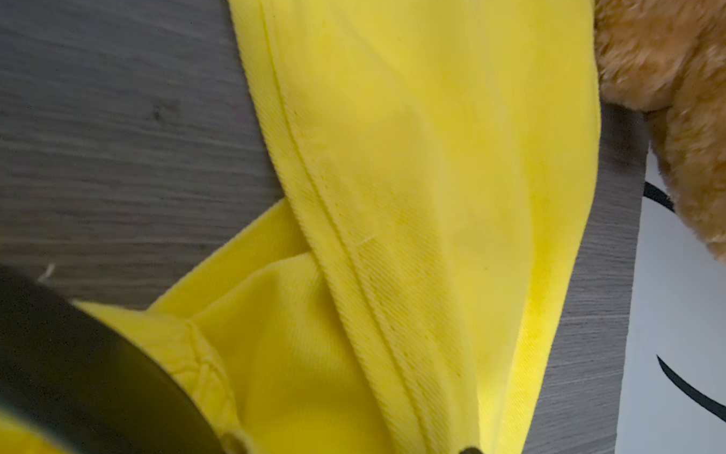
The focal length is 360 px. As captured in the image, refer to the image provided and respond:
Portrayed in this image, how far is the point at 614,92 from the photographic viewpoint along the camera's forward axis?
198 millimetres

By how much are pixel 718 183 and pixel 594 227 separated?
60mm

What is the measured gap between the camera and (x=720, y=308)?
0.283 m

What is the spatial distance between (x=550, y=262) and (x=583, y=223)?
0.032 meters

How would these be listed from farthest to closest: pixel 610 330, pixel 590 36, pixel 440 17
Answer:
pixel 610 330 > pixel 590 36 > pixel 440 17

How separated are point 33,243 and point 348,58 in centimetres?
11.0

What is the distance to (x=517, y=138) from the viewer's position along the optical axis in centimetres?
17.5

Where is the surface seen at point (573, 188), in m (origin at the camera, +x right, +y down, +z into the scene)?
(0.110, -0.018, 0.193)

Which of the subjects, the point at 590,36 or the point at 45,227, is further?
the point at 590,36

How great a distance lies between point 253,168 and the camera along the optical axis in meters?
0.128

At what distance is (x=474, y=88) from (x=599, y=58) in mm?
82

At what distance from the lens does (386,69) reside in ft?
0.446

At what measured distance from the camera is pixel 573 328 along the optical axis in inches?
8.40

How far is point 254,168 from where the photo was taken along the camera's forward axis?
0.419 ft

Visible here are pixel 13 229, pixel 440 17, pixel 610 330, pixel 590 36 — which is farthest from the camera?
pixel 610 330

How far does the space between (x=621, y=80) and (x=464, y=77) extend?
9.6 centimetres

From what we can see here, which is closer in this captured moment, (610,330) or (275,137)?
(275,137)

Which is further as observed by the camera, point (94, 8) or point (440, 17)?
point (440, 17)

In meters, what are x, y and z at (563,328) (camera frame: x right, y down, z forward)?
(0.117, 0.056, 0.209)

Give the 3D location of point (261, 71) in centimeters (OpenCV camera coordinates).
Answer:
(-3.4, -4.7, 12.2)

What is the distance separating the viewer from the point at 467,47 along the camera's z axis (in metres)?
0.155

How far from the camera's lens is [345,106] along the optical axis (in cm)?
12.7

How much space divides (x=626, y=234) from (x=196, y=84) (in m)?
0.260
